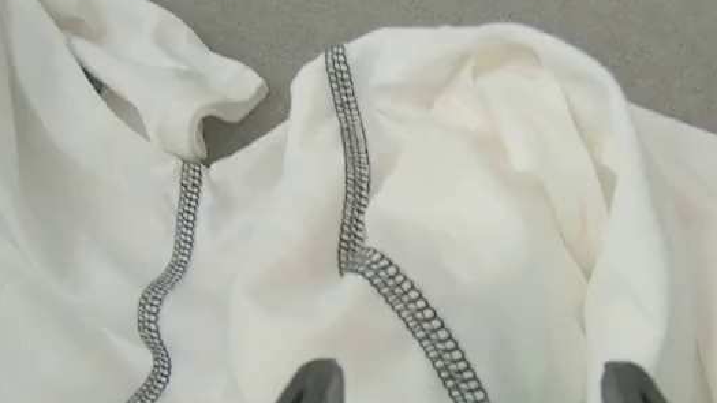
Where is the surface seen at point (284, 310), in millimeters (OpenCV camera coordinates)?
(-20, 31, 191)

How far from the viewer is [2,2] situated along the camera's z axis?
32.6cm

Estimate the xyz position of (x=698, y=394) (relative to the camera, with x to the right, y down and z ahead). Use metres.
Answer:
(0.103, 0.058, 0.187)

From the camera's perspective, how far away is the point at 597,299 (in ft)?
0.574

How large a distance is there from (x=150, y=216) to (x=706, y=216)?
208mm

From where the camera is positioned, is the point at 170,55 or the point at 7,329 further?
the point at 170,55

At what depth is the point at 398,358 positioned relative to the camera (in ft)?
0.550

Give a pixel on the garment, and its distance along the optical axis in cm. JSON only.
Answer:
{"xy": [425, 256], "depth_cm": 17.8}

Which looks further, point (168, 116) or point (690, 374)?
point (168, 116)

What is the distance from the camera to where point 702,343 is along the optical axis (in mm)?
195

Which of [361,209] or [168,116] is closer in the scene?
[361,209]

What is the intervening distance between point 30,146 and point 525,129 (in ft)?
0.670

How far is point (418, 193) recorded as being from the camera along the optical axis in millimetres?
195

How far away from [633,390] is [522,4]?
262 millimetres

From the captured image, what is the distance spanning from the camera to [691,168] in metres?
0.249

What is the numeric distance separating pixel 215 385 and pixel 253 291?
4.7 centimetres

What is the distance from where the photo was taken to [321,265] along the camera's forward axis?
7.93 inches

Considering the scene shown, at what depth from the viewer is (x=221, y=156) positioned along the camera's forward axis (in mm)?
295
